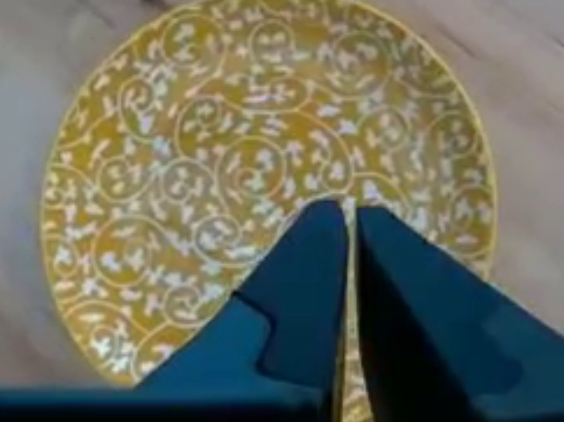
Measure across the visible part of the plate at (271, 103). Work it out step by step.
Actual size ~ 21.5 cm
Edge pixels: (40, 230), (467, 99)
Size in the image = sqrt((467 - 40)**2 + (230 - 99)**2) = 447 px
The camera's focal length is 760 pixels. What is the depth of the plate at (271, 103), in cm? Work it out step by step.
Depth = focal length * actual size / size in the image = 760 * 21.5 / 447 = 36.6 cm
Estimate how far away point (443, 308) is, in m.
0.072
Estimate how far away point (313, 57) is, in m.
0.387
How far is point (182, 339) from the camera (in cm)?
35.3
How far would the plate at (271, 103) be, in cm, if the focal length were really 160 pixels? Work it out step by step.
Depth = focal length * actual size / size in the image = 160 * 21.5 / 447 = 7.7 cm
